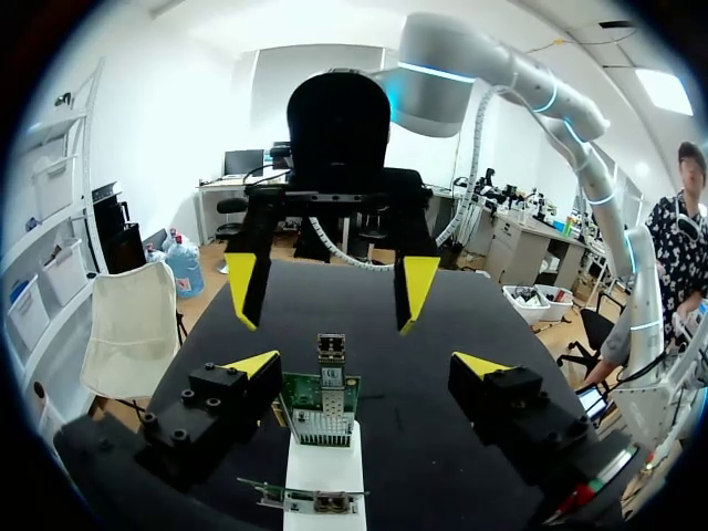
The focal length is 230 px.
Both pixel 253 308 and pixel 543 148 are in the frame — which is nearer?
pixel 253 308

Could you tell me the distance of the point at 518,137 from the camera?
86.88 inches

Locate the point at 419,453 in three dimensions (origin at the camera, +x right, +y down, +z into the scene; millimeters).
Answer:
(65, 215, 206)

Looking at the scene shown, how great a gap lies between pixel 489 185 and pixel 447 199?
0.714m

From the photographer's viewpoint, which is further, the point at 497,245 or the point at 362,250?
the point at 362,250

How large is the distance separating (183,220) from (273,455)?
2.624m

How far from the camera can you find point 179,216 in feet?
6.003

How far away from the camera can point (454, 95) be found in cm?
19.0

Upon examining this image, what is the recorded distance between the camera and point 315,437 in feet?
0.578

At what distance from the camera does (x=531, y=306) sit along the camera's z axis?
58.18 inches

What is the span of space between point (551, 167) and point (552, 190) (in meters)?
0.341

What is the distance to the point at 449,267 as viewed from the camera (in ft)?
7.747

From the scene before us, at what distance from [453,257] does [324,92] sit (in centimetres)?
239.4

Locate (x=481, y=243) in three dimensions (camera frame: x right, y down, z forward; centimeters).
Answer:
(125.0, -28.5, 225.5)

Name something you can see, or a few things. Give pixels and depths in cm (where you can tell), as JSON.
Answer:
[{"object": "green board", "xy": [320, 407], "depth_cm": 15.2}, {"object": "module", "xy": [330, 354], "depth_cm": 12.6}, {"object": "white rack", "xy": [323, 470]}]

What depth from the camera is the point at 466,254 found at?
2.485 metres

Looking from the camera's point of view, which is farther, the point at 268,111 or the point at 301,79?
the point at 268,111

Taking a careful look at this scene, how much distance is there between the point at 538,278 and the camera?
1812 mm
